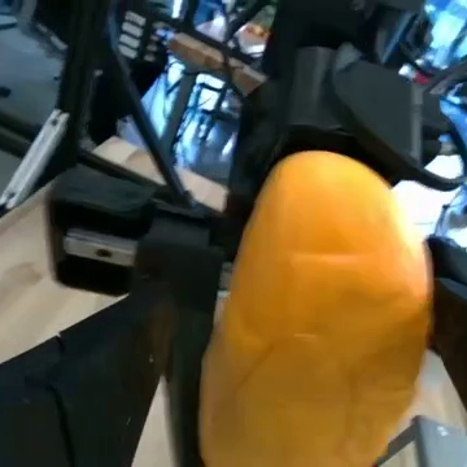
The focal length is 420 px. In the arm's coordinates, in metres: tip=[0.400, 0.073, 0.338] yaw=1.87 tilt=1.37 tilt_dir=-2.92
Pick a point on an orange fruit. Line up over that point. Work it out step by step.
Orange fruit: pixel (313, 311)
Spot straight below the gripper: (312, 303)
Error right in the picture ≈ -0.006 m
Error up in the picture ≈ -0.015 m
Picture right, in the arm's axes = (cos(yaw), sin(yaw)) = (cos(1.87), sin(1.87)) = (-0.295, 0.956)
Picture up, in the arm's axes = (-sin(yaw), cos(yaw)) = (-0.956, -0.295)
Move = error right × picture right + error up × picture up = -0.006 × (-0.295, 0.956) + (-0.015) × (-0.956, -0.295) = (0.016, -0.001) m
Goal = tip + move = (0.400, 0.073) + (0.016, -0.001) = (0.416, 0.072) m
Distance to move = √(0.016² + (-0.001)²) = 0.016 m
Already lined up (within 0.02 m)? 0.016 < 0.02, so yes
